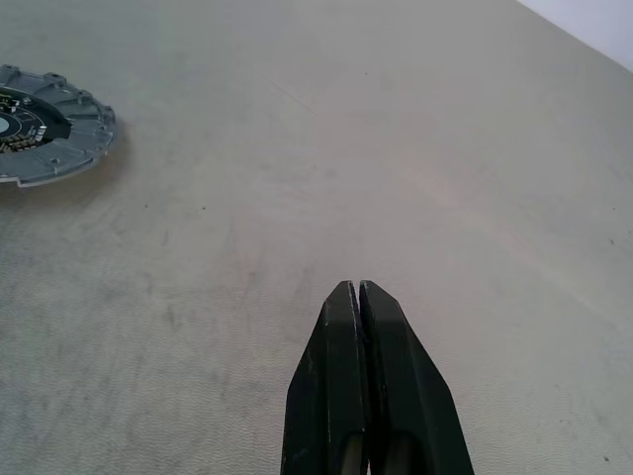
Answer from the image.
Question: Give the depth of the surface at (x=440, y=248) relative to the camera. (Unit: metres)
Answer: 0.205

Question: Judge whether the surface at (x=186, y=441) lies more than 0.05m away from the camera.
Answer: yes

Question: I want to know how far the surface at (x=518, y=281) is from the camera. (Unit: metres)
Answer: 0.210

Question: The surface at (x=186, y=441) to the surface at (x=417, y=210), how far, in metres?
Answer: 0.160

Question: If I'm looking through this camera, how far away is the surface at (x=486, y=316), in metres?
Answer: 0.188

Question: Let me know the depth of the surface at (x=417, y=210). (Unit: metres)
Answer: 0.218

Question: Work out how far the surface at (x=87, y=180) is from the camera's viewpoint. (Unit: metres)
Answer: 0.167

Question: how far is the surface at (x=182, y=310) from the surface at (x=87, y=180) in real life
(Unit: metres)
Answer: 0.074

